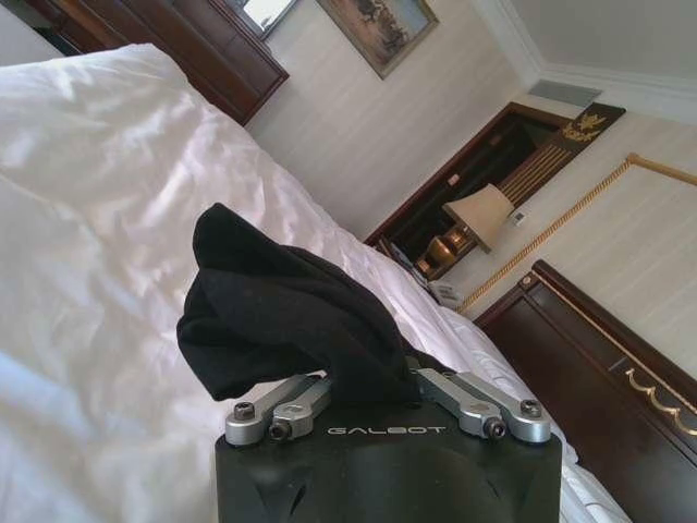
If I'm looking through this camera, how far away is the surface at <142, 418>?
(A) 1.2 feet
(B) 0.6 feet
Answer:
A
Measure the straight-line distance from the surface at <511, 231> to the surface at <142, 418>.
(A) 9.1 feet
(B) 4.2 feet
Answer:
A
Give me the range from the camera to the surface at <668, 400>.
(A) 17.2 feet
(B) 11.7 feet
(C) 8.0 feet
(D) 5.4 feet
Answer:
D
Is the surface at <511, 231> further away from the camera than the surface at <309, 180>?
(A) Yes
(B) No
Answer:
B
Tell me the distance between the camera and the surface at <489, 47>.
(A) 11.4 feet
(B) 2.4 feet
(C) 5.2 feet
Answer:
A
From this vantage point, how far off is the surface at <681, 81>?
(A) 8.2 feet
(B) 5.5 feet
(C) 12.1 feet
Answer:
A
